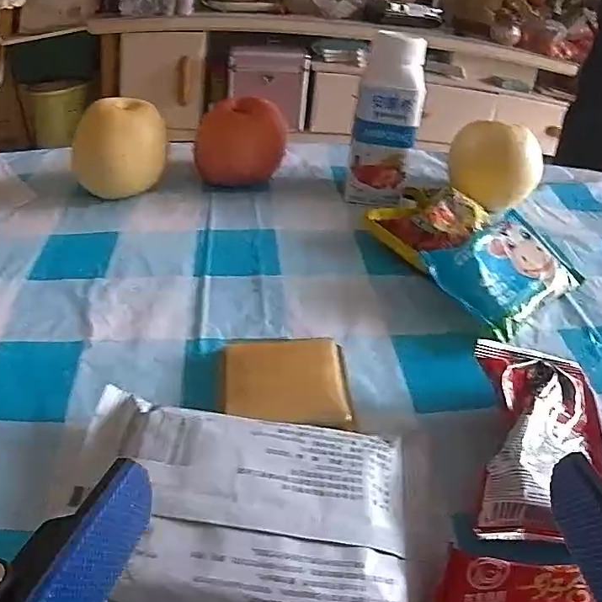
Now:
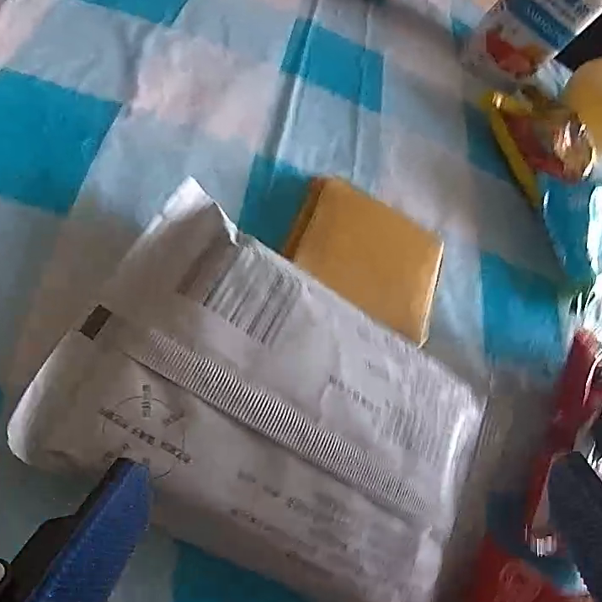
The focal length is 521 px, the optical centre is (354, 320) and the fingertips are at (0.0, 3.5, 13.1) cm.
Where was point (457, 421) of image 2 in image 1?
[366, 462]
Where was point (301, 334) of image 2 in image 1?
[208, 450]
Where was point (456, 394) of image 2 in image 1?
[359, 445]
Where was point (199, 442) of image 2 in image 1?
[158, 542]
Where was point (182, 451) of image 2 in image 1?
[148, 552]
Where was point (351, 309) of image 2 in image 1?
[245, 420]
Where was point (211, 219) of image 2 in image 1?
[129, 405]
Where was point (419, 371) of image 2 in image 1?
[316, 440]
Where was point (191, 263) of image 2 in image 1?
[122, 434]
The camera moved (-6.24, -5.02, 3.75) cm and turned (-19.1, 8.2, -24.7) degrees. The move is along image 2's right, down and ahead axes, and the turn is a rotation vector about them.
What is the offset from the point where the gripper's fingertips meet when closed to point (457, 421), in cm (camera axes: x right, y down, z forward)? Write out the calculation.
Same point in image 1: (366, 462)
Lens distortion: small
With the camera's turn undone = (366, 462) rotated by (19.1, -8.2, 24.7) degrees = (271, 267)
Disparity in x = 271 − 457 = -186 px
Pixels from centre = 271 − 354 = -83 px
Depth = (focal length × move right − pixels from centre × move ahead) / disparity = (521 × (-6.24) − (-83) × 3.75) / (-186) = (-3251.04 − (-311.25)) / (-186) = -2939.79 / (-186) = 15.8 cm
Right of the camera = (x − centre x) × depth / focal length = (457 − 354) × 15.8 / 521 = 3.1 cm
Down from the camera = (y − centre y) × depth / focal length = (421 − 320) × 15.8 / 521 = 3.1 cm
From the fingertips = (right, down, depth) − fingertips = (3.1, 3.1, 15.8) − (0.0, 3.5, 13.1) = (3.1, -0.4, 2.7) cm
Would closing now pinch that exact spot? no
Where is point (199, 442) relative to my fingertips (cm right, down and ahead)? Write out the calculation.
Same point in image 1: (158, 542)
Lens distortion: large, but it mostly cancels out here
With the camera's turn undone = (158, 542) rotated by (19.1, -8.2, 24.7) degrees = (41, 253)
Disparity in y = 253 − 442 = -189 px
Pixels from centre = 253 − 320 = -67 px
Depth = (focal length × move down − pixels from centre × move ahead) / disparity = (521 × (-5.02) − (-67) × 3.75) / (-189) = (-2615.42 − (-251.25)) / (-189) = -2364.17 / (-189) = 12.5 cm
Right of the camera ≈ -3.9 cm
Down from the camera ≈ 3.1 cm
From the fingertips = (right, down, depth) − fingertips = (-3.9, 3.1, 12.5) − (0.0, 3.5, 13.1) = (-3.9, -0.4, -0.6) cm
Would closing now pinch that exact spot? maybe
